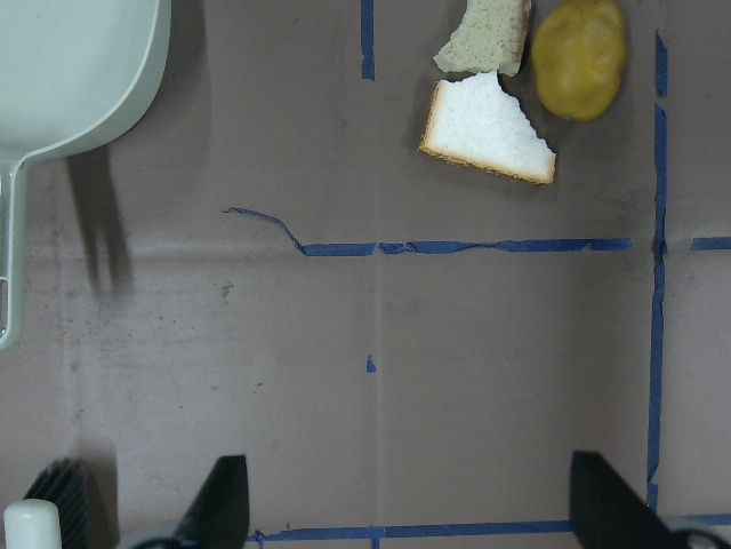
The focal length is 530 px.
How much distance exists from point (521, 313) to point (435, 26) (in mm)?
241

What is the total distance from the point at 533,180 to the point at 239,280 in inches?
9.77

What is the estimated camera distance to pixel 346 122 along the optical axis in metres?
0.42

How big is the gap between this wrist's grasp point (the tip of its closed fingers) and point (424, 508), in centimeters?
32.4

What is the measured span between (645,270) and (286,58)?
339 millimetres

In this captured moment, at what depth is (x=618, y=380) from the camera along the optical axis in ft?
1.46

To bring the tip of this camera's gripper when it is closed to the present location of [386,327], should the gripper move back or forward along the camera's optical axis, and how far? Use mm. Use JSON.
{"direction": "forward", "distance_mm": 278}

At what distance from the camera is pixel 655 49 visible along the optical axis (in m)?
0.43

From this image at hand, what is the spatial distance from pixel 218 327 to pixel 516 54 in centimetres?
31.8

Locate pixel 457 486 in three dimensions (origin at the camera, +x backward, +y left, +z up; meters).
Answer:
(-0.449, -0.076, -0.179)

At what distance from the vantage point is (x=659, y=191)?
43.5cm

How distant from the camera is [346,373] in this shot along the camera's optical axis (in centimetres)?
44.0

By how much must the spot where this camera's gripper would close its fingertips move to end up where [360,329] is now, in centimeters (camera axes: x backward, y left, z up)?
(-27.8, 1.8, 1.2)

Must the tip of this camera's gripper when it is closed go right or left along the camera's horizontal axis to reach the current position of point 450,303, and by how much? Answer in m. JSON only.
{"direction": "right", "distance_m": 0.056}

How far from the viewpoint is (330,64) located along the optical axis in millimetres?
421

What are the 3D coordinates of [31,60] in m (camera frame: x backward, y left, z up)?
(-0.413, 0.264, 0.168)

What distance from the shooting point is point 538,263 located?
43.7 centimetres

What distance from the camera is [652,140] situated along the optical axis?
0.43 meters

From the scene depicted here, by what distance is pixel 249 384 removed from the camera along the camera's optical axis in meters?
0.44

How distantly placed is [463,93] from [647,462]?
0.34 meters

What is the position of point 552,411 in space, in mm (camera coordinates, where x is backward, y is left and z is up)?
(-447, -155, -115)

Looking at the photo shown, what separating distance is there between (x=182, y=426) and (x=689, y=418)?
427 millimetres
